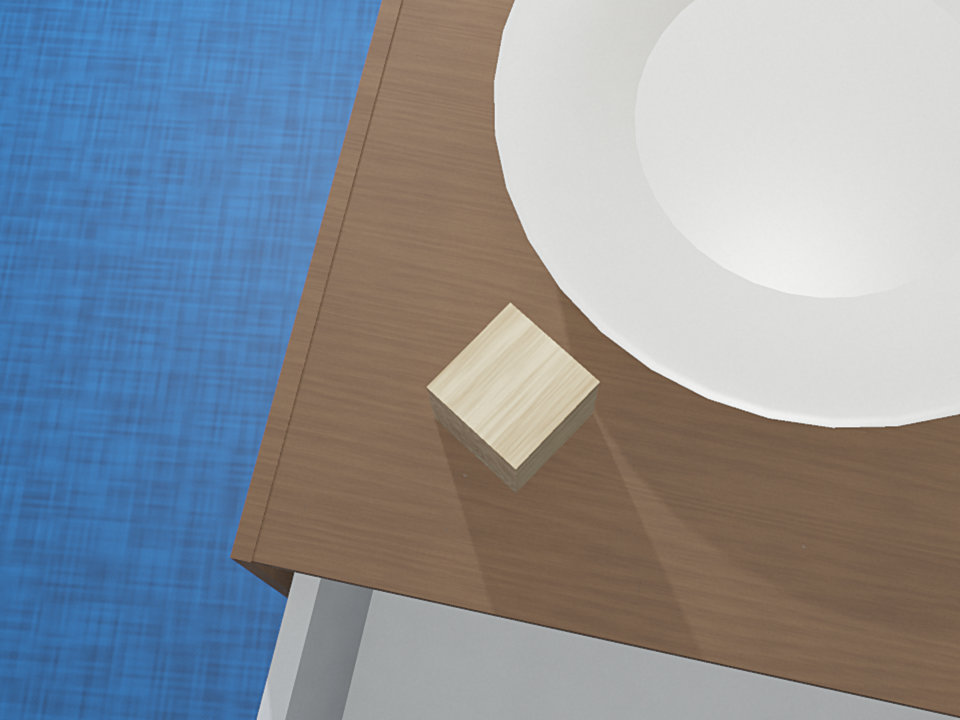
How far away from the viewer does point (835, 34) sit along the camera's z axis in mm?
395

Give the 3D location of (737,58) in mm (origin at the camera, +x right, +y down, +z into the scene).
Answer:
(77, -90, 394)

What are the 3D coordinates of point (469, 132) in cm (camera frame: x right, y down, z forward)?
(-0.3, -6.8, 39.3)

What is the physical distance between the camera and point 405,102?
0.397 m

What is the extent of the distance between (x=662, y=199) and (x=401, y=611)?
0.689 ft

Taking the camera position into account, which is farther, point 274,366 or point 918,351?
point 274,366

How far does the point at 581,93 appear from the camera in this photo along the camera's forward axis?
1.261 feet

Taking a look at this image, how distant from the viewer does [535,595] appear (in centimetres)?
35.3

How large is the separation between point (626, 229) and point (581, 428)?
58 millimetres

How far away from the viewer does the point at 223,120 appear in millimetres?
764

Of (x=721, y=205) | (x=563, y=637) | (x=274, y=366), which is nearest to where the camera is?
(x=721, y=205)

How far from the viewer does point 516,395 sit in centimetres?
33.7

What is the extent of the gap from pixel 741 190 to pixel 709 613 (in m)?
0.121

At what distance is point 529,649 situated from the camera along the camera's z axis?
1.656 ft

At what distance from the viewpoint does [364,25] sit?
2.557 feet

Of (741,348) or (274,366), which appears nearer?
(741,348)

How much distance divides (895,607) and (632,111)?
0.158 metres

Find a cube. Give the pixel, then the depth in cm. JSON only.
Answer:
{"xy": [513, 397], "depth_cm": 33.7}
